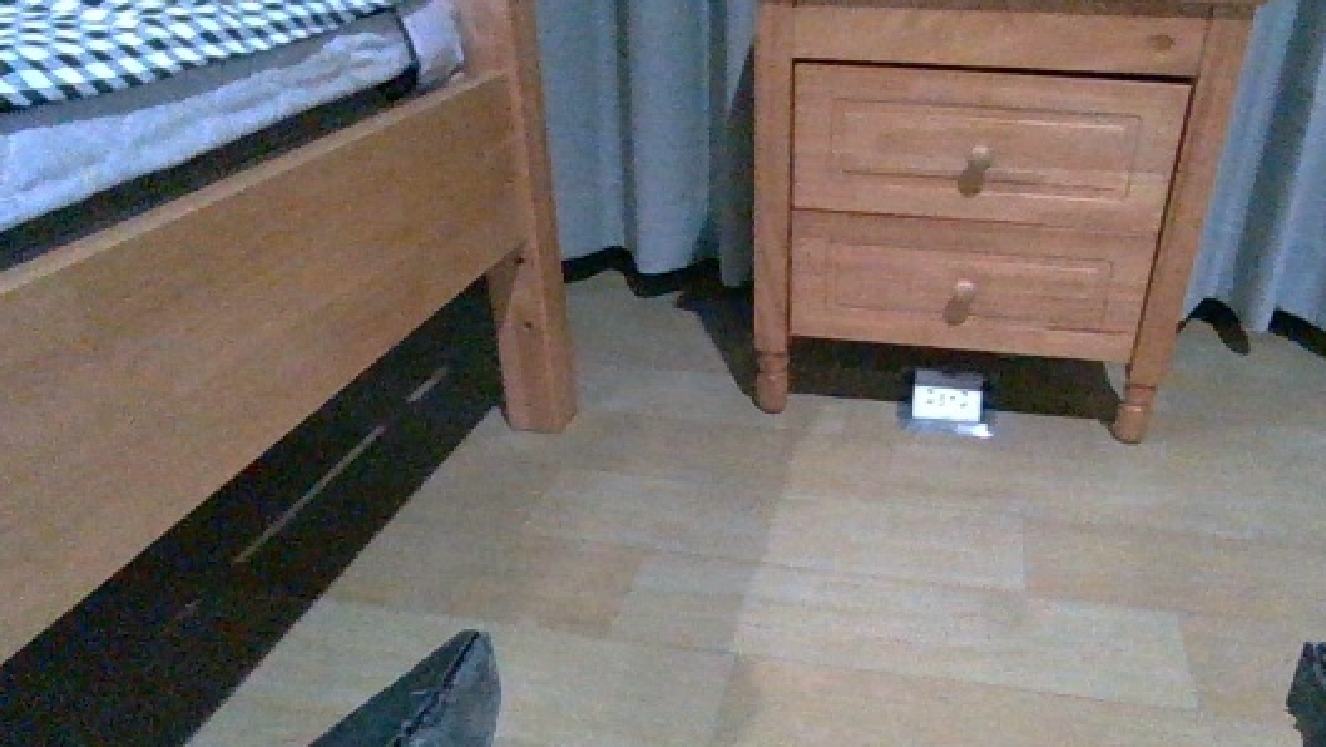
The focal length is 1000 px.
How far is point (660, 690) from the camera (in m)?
0.80
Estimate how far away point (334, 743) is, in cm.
8.0
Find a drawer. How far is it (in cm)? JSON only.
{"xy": [893, 139], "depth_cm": 99.2}
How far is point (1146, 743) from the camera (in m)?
0.76
